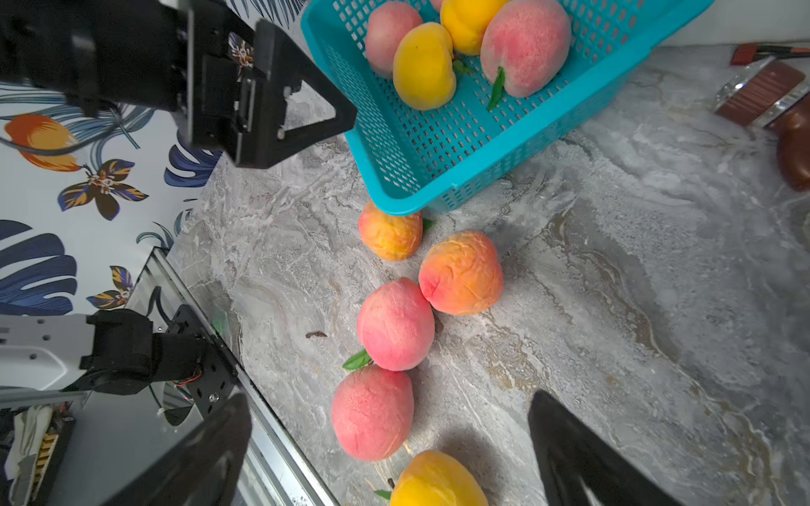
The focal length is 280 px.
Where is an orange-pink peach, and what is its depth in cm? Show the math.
Pixel: (527, 36)
Edge pixels: (492, 20), (561, 66)
Apparent size = sqrt((561 - 492)^2 + (66 - 20)^2) = 83 px
Real size: about 7.6 cm
Depth = focal length * real size / apparent size = 280 * 7.6 / 83 = 25.6 cm
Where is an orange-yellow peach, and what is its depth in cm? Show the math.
Pixel: (460, 271)
Edge pixels: (421, 288), (498, 262)
Apparent size = sqrt((498 - 421)^2 + (288 - 262)^2) = 81 px
Real size: about 6.8 cm
Depth = focal length * real size / apparent size = 280 * 6.8 / 81 = 23.5 cm
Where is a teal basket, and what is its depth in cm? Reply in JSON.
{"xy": [428, 157], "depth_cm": 35.2}
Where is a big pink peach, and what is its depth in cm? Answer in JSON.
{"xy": [395, 320], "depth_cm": 23.8}
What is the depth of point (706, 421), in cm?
19.3
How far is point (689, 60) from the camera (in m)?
0.25
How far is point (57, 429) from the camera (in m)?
0.56
